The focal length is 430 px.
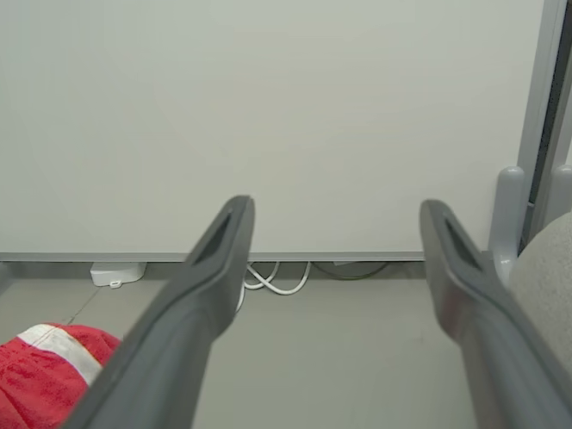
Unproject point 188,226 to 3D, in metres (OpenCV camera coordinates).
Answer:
(-0.169, 0.021, 0.769)

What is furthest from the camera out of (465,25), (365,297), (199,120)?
(365,297)

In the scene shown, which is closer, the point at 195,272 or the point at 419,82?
the point at 195,272

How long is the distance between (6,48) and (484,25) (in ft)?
2.226

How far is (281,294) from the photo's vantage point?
0.795 metres

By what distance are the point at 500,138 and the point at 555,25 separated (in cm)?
16.7

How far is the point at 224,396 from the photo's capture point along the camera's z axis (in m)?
0.632

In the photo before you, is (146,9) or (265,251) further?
(265,251)

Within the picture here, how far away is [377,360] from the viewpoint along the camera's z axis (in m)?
0.645

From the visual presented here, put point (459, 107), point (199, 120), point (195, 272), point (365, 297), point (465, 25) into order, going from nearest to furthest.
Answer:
point (195, 272) → point (465, 25) → point (459, 107) → point (199, 120) → point (365, 297)

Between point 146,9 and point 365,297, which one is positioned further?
point 365,297

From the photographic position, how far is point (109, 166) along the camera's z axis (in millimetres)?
726

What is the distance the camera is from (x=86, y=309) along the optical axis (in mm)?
829

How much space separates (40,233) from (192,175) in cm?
33.7

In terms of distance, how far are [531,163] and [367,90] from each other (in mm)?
281

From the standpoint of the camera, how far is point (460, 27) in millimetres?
516

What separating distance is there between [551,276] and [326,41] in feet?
1.337

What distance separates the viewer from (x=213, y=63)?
603mm

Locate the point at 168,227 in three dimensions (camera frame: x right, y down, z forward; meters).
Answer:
(-0.205, 0.023, 0.778)

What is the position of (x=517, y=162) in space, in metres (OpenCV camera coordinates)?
(0.353, -0.079, 0.604)

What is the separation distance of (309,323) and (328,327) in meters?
0.034

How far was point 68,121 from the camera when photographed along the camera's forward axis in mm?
693

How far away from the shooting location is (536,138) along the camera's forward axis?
0.581 m
